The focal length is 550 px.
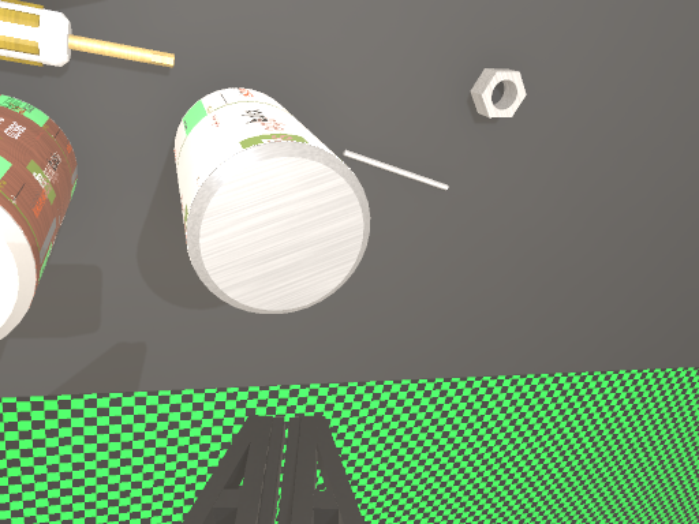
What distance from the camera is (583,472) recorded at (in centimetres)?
169.6

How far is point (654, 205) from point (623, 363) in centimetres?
14.9

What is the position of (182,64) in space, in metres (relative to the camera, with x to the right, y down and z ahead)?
(-0.082, -0.097, 0.268)

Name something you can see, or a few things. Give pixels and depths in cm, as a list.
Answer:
- can [265,205]: 18.3 cm
- screwdriver [55,40]: 22.8 cm
- nut [508,97]: 32.4 cm

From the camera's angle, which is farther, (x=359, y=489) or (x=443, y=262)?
(x=359, y=489)

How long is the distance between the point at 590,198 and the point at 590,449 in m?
1.52

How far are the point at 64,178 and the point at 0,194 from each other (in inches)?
2.84

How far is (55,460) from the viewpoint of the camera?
1.09 meters

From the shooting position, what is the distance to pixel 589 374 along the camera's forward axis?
1496mm

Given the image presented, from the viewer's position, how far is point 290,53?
0.28 meters

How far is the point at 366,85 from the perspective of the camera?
301mm

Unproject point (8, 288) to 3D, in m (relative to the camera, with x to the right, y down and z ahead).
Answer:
(-0.105, 0.008, 0.169)

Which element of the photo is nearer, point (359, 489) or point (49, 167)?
point (49, 167)

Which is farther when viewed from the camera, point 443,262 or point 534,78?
point 443,262

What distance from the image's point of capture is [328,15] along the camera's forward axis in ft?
0.92

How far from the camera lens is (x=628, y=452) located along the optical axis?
67.92 inches

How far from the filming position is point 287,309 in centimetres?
20.3

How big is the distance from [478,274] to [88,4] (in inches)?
11.00
